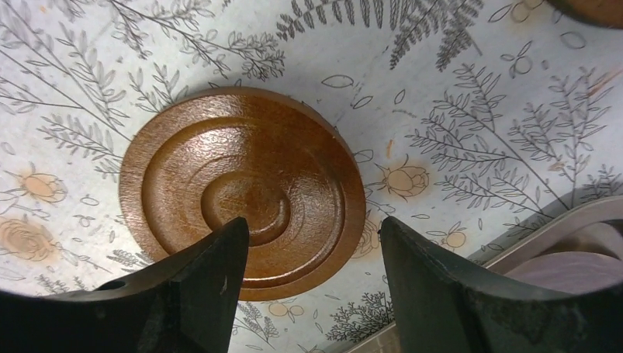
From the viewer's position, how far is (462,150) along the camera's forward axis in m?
0.147

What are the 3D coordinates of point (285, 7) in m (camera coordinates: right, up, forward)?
(-0.009, 0.062, 0.124)

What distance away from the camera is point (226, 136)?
5.45 inches

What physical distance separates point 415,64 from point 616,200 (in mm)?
109

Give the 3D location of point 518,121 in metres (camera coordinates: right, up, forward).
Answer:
(0.088, 0.023, 0.141)

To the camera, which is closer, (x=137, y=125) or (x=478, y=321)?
(x=478, y=321)

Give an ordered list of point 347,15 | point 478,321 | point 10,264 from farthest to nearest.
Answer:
point 10,264
point 347,15
point 478,321

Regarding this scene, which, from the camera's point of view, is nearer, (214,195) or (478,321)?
(478,321)

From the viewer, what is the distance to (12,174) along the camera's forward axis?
0.159 metres

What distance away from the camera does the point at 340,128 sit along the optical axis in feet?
0.474

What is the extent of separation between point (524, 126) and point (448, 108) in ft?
0.116

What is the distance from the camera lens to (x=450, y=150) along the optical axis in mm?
148

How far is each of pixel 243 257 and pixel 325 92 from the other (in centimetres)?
7.6

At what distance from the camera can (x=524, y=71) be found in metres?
0.132

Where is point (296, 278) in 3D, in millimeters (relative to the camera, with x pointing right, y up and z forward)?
(-7, -52, 170)

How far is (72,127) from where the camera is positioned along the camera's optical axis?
0.483ft

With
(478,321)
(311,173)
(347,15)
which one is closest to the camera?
(478,321)

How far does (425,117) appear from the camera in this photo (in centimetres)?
14.1

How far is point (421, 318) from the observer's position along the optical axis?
0.093 m

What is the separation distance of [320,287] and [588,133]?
0.483 feet

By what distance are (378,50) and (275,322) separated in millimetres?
161

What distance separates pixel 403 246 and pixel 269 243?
0.071 metres
